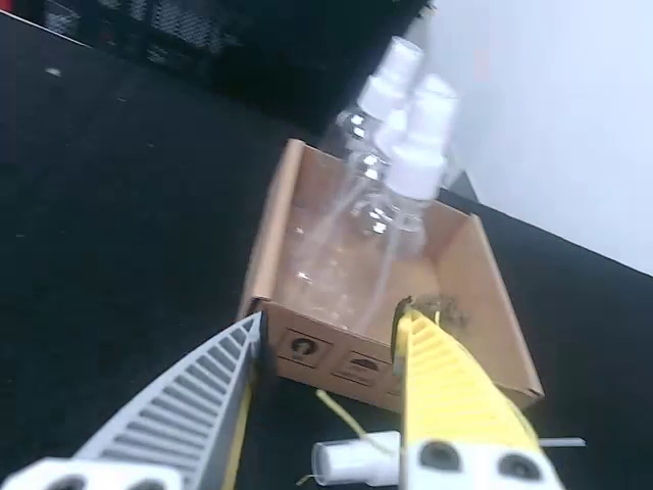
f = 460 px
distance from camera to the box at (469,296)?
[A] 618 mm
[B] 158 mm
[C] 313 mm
C

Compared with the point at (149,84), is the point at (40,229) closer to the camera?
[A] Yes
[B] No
A

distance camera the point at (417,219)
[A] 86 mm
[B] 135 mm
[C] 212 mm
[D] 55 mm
C

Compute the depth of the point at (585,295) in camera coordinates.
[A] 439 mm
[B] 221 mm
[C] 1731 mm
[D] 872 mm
A

